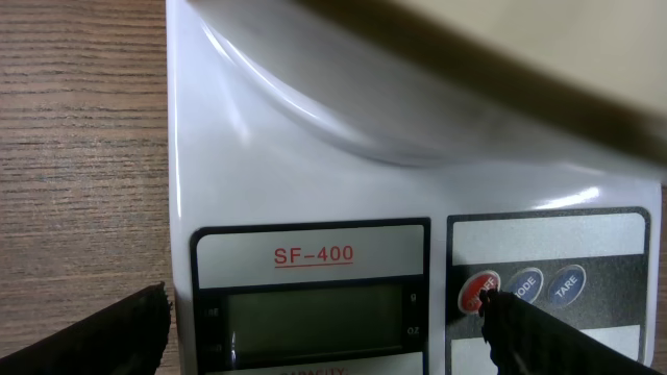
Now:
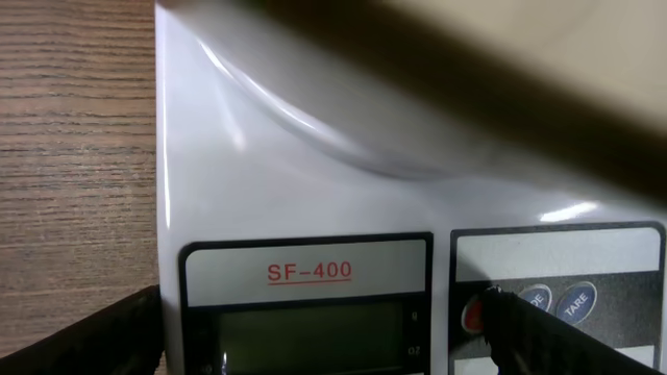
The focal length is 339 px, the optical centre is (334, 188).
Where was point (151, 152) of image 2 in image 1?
[161, 144]
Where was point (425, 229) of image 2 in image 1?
[423, 215]
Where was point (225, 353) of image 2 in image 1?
[234, 333]
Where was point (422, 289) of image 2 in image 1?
[420, 272]
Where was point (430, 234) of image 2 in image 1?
[428, 220]
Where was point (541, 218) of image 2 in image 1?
[535, 203]
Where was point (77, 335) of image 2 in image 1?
on the gripper
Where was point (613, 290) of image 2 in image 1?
[601, 272]
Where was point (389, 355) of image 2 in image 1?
[389, 335]
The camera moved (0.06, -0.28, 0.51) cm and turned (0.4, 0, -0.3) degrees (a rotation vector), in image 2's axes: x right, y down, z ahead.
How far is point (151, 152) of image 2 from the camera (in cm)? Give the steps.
In image 1: (161, 144)
Lens distortion: small
Corrected for the turn = (161, 144) rotated by (-0.4, 0, 0.3) degrees = (161, 146)
Disparity in x = 161 - 151 = 10 px
Pixels from centre = 161 - 334 = -173 px
Depth = (focal length * move right - pixels from centre * move ahead) / disparity = (339 * 0.06 - (-173) * 0.51) / 10 = (20.34 - (-88.23)) / 10 = 108.57 / 10 = 10.9 cm
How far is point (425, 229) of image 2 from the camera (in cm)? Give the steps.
In image 1: (423, 215)
Lens distortion: small
Corrected for the turn = (423, 215) rotated by (-0.4, 0, 0.3) degrees = (423, 218)
Disparity in y = 218 - 229 = -11 px
Pixels from centre = 218 - 188 = 30 px
Depth = (focal length * move down - pixels from centre * move ahead) / disparity = (339 * (-0.28) - 30 * 0.51) / (-11) = (-94.92 - 15.3) / (-11) = -110.22 / (-11) = 10.0 cm
